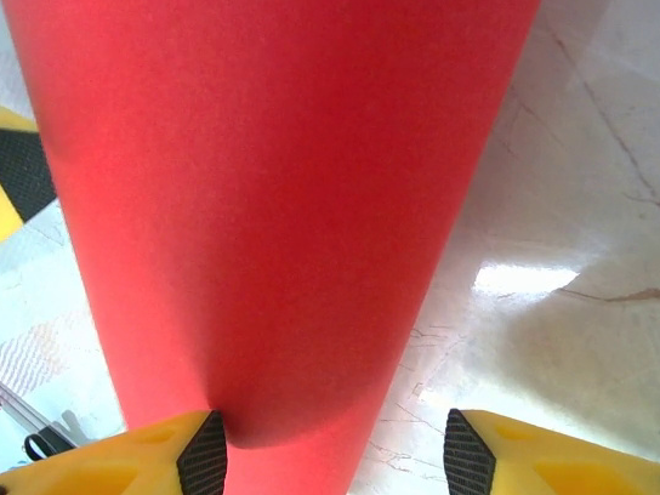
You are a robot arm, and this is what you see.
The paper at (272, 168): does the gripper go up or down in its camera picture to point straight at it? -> Up.
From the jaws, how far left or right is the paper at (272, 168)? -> Left 0.8 centimetres.
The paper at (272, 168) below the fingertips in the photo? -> No.
